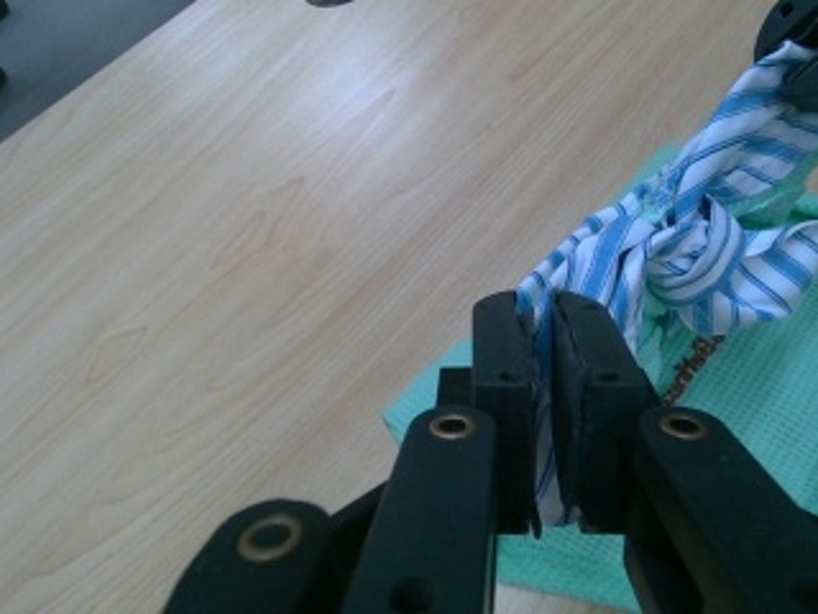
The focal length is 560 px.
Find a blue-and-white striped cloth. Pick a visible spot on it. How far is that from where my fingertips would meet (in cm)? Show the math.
Where the fingertips would meet: pixel (525, 344), depth ≈ 11.4 cm
Blue-and-white striped cloth: pixel (663, 244), depth ≈ 10.6 cm
Ahead = object depth - fingertip depth = 10.6 - 11.4 = -0.8 cm
Right of the fingertips ≈ 2.6 cm
Down from the fingertips ≈ -1.9 cm
Distance = sqrt(ahead^2 + right^2 + down^2) = sqrt((-0.8)^2 + 2.6^2 + (-1.9)^2) = 3.3 cm
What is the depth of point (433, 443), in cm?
6.8
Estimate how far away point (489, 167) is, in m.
0.26
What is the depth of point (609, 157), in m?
0.26
